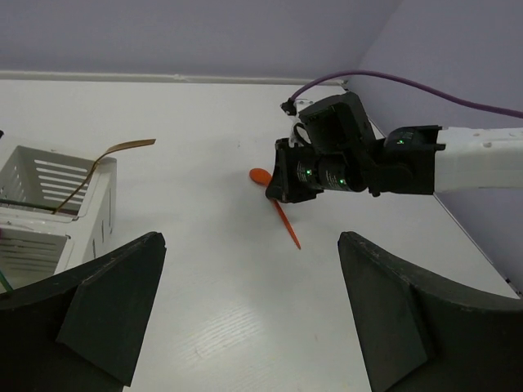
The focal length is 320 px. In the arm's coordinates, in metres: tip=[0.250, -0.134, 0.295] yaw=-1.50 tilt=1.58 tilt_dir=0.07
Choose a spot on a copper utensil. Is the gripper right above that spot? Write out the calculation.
Copper utensil: pixel (122, 147)
Where the gripper would land: (168, 368)
Gap right in the image ~ -0.097 m
Gap up in the image ~ 0.168 m
Image right, in the arm's axes = (cos(yaw), sin(yaw)) = (cos(-1.50), sin(-1.50)) = (0.071, -0.997)
Image up, in the arm's axes = (-sin(yaw), cos(yaw)) = (0.997, 0.071)
Move = gap right * image right + gap up * image up = -0.097 * (0.071, -0.997) + 0.168 * (0.997, 0.071) = (0.161, 0.109) m
New position = tip + move = (0.250, -0.134) + (0.161, 0.109) = (0.411, -0.025) m
Distance to move = sqrt(0.161**2 + 0.109**2) = 0.194 m
Lined up (within 0.02 m)? 0.194 >= 0.02, so no
